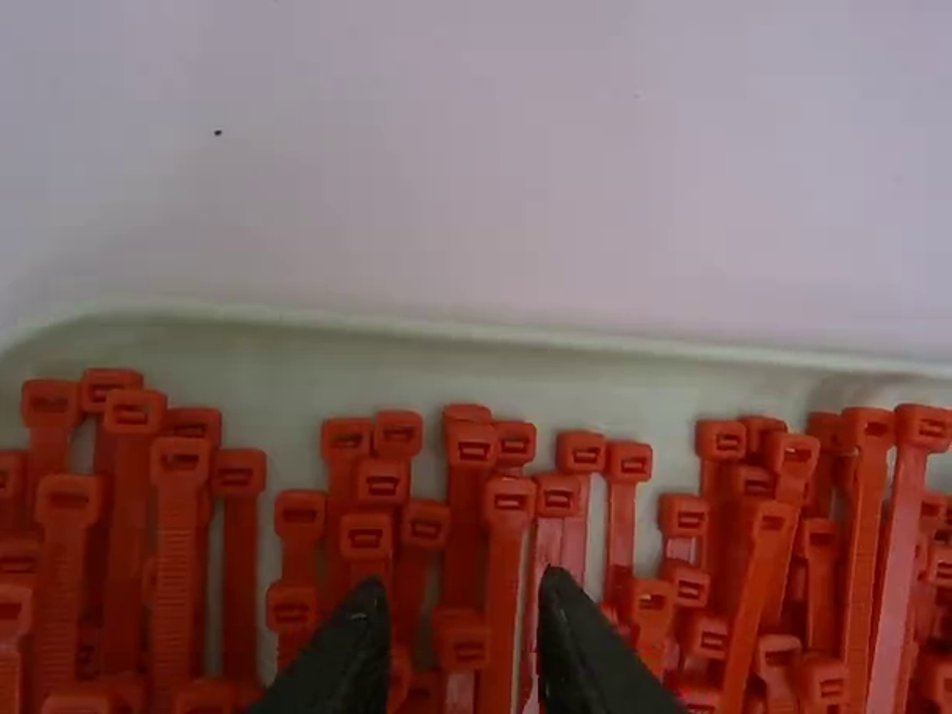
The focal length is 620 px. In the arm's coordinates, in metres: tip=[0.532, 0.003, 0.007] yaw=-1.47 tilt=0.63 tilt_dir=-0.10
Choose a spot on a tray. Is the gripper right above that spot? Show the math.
Tray: pixel (281, 372)
Spot straight below the gripper: (449, 581)
Gap right in the image ≈ -0.032 m
Gap up in the image ≈ 0.039 m
Image right, in the arm's axes = (cos(yaw), sin(yaw)) = (cos(-1.47), sin(-1.47)) = (0.101, -0.995)
Image up, in the arm's axes = (-sin(yaw), cos(yaw)) = (0.995, 0.101)
Move = gap right × image right + gap up × image up = -0.032 × (0.101, -0.995) + 0.039 × (0.995, 0.101) = (0.036, 0.036) m
New position = tip + move = (0.532, 0.003) + (0.036, 0.036) = (0.568, 0.039) m
Length of the move = √(0.036² + 0.036²) = 0.051 m
Lined up (within 0.02 m)? 0.051 ≥ 0.02, so no
